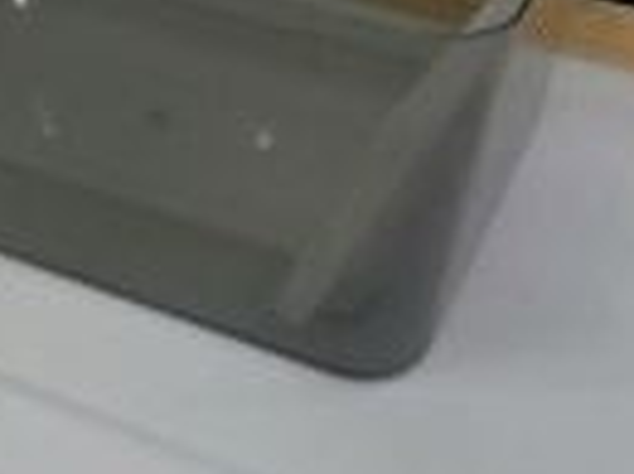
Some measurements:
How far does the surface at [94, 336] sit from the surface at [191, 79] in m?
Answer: Roughly 0.079 m.
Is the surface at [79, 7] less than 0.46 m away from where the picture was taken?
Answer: Yes.
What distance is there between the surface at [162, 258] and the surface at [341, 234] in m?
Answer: Roughly 0.052 m.
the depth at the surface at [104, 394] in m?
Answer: Roughly 0.258 m.
